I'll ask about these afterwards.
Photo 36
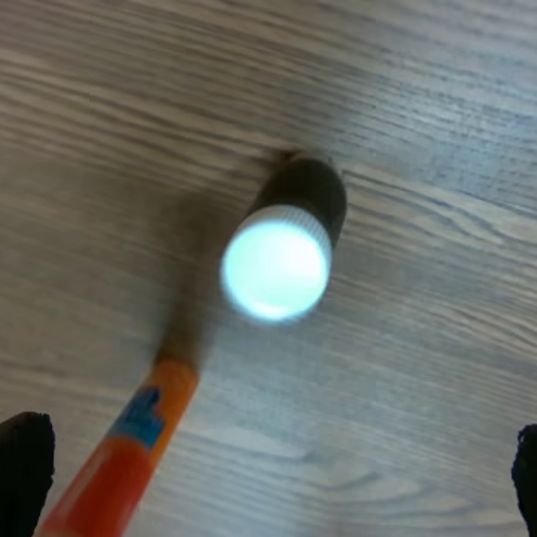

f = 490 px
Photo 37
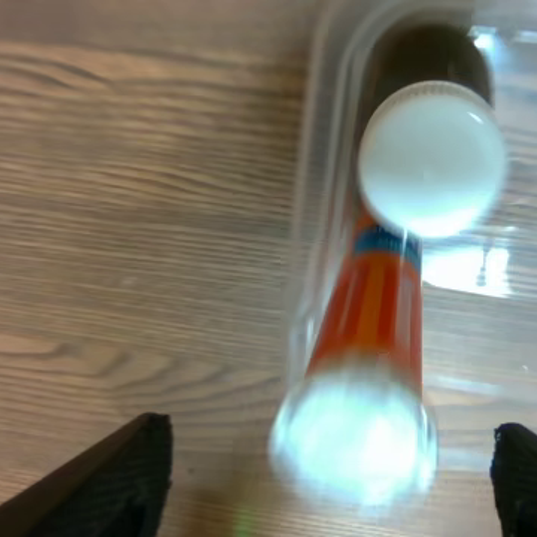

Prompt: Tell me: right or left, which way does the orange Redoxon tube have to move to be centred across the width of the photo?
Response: left

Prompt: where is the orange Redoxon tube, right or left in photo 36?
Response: left

